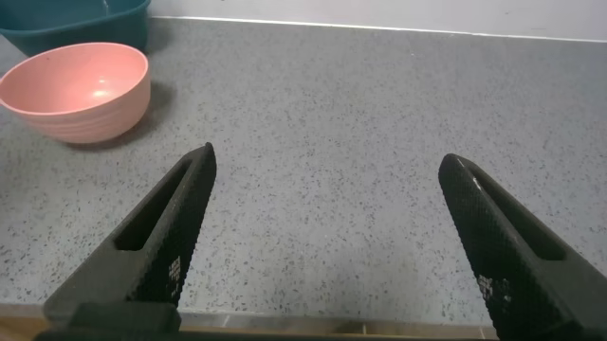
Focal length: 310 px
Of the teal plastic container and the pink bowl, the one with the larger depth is the teal plastic container.
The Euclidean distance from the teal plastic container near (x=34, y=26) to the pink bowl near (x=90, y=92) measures 0.23 metres.
